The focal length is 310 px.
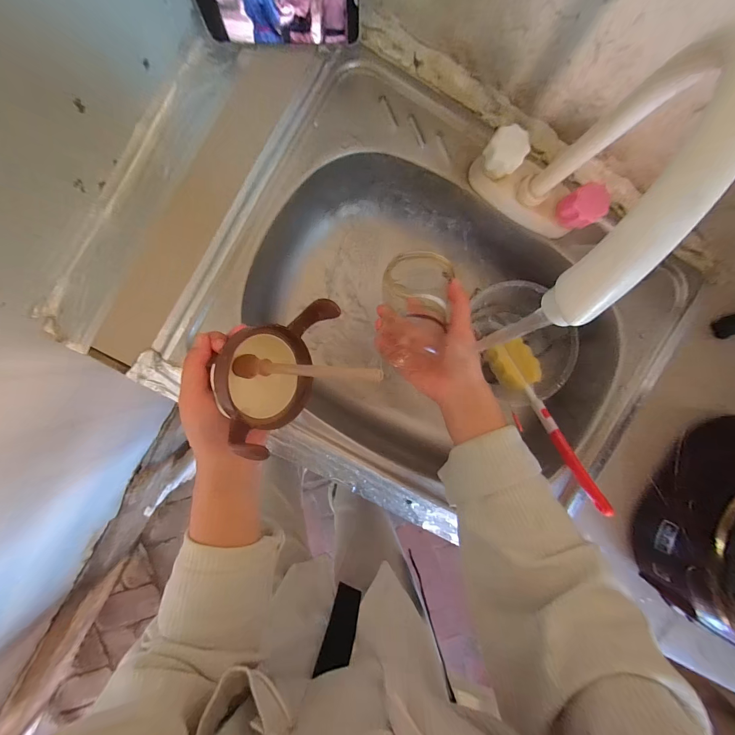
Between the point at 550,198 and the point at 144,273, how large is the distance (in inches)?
17.66

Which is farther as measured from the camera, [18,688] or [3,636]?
[18,688]

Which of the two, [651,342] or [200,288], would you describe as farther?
[651,342]

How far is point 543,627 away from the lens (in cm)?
22.8

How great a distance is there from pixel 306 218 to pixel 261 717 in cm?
49.5

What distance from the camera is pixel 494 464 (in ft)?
0.91

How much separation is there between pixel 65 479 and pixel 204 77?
24.63 inches

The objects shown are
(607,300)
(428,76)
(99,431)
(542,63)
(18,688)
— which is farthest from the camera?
(18,688)

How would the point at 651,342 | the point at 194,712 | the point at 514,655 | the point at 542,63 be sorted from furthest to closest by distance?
1. the point at 651,342
2. the point at 542,63
3. the point at 514,655
4. the point at 194,712

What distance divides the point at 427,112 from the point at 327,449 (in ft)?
1.30

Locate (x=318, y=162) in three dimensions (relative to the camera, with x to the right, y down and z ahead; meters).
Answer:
(-0.055, -0.227, 0.347)

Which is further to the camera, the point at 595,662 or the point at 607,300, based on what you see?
the point at 595,662

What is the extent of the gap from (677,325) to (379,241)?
0.40 m

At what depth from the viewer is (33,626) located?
0.71 m

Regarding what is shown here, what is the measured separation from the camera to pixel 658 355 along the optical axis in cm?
38.4

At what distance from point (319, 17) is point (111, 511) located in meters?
1.01

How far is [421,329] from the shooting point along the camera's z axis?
1.040 ft

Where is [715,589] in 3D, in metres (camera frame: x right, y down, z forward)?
(0.360, 0.230, 0.324)

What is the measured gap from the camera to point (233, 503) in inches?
9.91

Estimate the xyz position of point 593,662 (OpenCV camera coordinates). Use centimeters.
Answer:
(15.4, 20.1, 21.3)

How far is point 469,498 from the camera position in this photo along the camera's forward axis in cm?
28.6

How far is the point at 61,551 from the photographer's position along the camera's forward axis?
2.035 feet

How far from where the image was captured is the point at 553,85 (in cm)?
30.3
